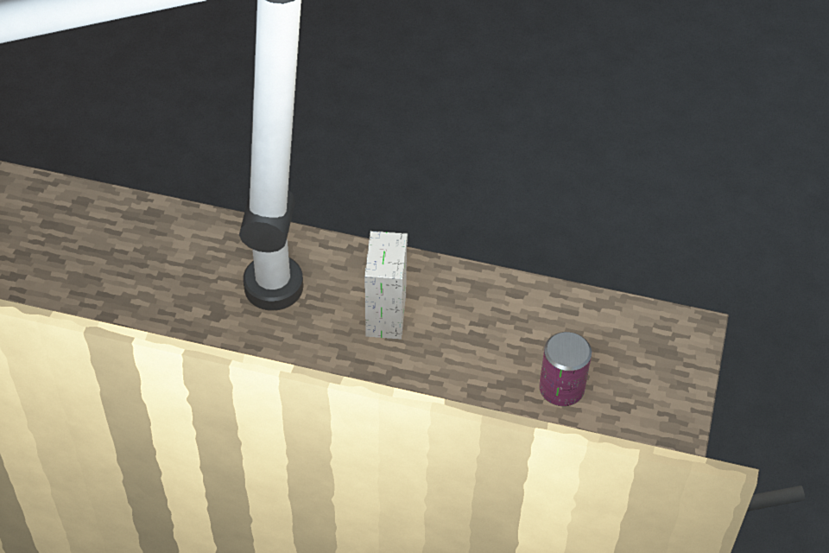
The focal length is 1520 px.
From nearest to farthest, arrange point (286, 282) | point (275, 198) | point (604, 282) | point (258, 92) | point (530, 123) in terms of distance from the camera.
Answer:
1. point (258, 92)
2. point (275, 198)
3. point (286, 282)
4. point (604, 282)
5. point (530, 123)

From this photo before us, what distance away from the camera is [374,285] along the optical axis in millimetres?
2404

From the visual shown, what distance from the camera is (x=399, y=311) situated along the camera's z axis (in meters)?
2.453

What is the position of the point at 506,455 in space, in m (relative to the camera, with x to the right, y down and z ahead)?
(0.106, 0.206, 1.751)

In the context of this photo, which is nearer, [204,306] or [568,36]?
[204,306]

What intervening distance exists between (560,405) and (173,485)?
0.695 m

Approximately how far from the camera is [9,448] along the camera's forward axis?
2.058 m

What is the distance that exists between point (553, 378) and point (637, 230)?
3.786ft

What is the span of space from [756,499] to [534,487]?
536 mm

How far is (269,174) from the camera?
2.301 metres

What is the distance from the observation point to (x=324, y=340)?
2.510 m

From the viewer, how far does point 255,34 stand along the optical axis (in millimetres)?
3843

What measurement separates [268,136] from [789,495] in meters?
0.917

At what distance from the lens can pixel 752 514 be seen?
3023mm

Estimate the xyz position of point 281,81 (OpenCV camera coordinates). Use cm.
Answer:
(-18.8, -27.5, 214.5)

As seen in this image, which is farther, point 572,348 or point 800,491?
point 572,348

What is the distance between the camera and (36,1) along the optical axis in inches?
82.77
